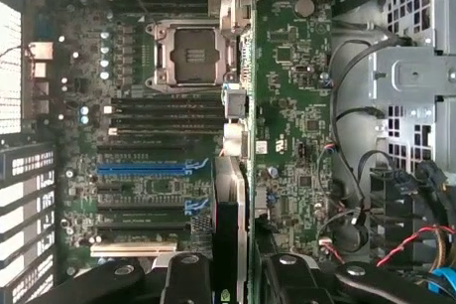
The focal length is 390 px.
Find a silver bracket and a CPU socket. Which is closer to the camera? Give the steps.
Silver bracket: at (409, 76), depth ≈ 33.0 cm
CPU socket: at (193, 57), depth ≈ 40.3 cm
Comparison: 33.0 < 40.3
Closer: silver bracket
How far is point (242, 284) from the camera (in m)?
0.126
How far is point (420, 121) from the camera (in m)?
0.352
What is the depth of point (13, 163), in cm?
30.7
